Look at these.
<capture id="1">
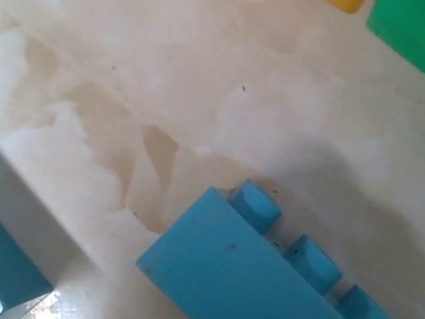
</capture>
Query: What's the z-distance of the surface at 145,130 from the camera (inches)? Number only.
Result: 4.6
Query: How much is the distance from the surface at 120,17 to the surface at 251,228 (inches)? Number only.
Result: 2.6
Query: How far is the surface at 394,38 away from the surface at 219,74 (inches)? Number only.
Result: 1.8
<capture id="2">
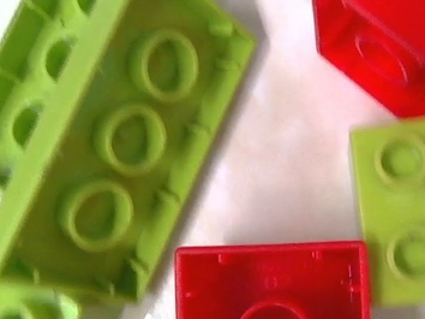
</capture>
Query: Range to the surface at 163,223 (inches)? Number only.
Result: 4.0
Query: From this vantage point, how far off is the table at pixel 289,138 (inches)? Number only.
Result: 4.1
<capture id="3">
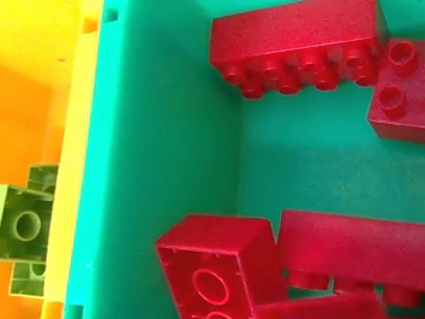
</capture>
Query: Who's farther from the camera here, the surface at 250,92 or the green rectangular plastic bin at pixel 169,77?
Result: surface at 250,92
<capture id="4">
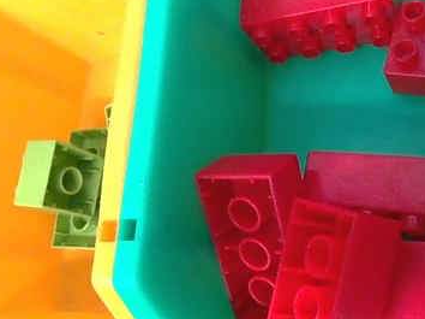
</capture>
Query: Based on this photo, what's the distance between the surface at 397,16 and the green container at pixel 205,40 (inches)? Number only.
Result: 3.0
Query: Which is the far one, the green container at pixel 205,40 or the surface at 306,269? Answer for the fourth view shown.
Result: green container at pixel 205,40
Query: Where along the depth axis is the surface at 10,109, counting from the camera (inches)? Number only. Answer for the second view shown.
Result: 4.5
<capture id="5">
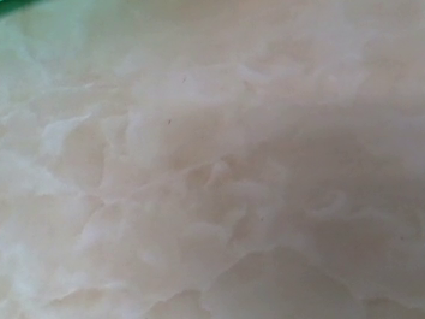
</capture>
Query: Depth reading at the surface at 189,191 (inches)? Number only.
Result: 6.3
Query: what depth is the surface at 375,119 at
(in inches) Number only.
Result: 5.5
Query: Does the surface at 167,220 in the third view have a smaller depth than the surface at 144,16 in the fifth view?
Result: yes
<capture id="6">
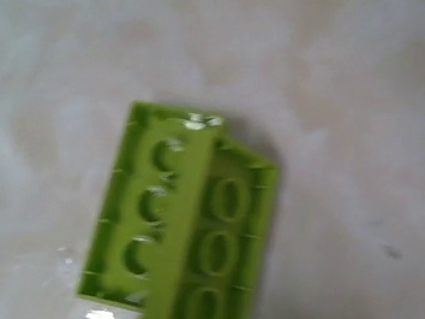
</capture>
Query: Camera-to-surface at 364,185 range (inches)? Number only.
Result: 5.8
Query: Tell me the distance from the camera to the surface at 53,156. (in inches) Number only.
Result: 6.9
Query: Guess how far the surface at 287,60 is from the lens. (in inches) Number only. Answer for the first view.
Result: 4.4
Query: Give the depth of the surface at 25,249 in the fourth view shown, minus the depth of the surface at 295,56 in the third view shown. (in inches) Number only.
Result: 3.1
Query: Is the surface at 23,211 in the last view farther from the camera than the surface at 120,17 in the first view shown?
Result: yes
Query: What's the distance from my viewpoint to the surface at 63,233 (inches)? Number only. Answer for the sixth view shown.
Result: 6.5
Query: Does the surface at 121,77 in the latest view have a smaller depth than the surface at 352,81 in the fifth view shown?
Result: no
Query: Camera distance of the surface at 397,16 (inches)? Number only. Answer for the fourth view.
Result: 7.1
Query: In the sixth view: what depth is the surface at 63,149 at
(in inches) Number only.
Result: 6.9
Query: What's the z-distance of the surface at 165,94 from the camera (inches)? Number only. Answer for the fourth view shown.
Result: 6.2
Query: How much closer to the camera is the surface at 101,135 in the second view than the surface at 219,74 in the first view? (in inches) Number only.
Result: 1.0
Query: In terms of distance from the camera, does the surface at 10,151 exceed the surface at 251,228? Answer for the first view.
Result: yes
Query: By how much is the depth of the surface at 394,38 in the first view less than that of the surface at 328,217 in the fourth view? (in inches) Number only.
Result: 2.6
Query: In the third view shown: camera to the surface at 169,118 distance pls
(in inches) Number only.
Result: 6.4
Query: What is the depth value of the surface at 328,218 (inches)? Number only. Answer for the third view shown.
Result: 5.7
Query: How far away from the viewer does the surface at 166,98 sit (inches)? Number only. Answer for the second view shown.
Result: 3.8
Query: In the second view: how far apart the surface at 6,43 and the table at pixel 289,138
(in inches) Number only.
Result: 2.6
